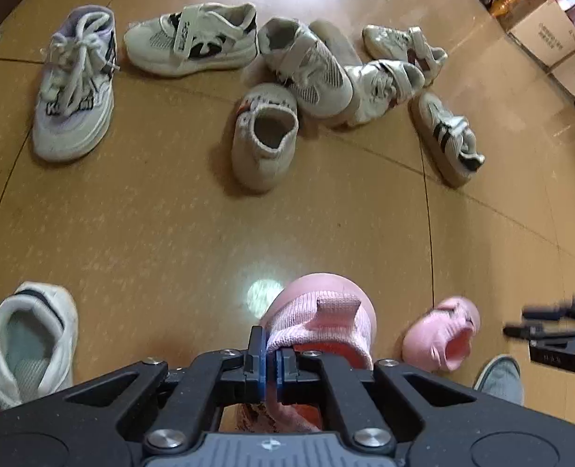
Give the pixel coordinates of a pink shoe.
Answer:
(321, 313)

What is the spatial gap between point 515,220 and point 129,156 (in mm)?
639

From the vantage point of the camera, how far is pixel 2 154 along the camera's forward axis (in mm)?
248

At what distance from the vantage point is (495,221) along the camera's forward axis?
20.86 inches

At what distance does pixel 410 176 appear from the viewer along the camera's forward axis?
458 mm

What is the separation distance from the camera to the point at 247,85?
391 millimetres

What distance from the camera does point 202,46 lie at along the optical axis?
0.33m

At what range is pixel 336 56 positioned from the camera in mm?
430

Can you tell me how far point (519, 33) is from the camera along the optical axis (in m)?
1.09

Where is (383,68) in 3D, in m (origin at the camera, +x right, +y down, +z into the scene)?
(0.128, -0.217, 0.414)

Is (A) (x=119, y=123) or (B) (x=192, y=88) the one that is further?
(B) (x=192, y=88)

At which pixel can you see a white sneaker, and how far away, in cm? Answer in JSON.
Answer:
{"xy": [33, 341], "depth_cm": 18.8}

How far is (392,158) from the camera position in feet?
1.49

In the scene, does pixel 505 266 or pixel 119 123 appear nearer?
pixel 119 123

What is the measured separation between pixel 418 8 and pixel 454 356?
32.73 inches

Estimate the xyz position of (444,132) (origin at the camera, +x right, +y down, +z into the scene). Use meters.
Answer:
(0.232, -0.150, 0.469)

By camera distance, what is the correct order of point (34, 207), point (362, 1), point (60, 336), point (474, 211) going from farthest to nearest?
point (362, 1) → point (474, 211) → point (34, 207) → point (60, 336)

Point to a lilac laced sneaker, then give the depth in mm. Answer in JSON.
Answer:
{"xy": [78, 83], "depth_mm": 242}

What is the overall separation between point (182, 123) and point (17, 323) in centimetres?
24.7

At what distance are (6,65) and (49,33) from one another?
0.07 metres
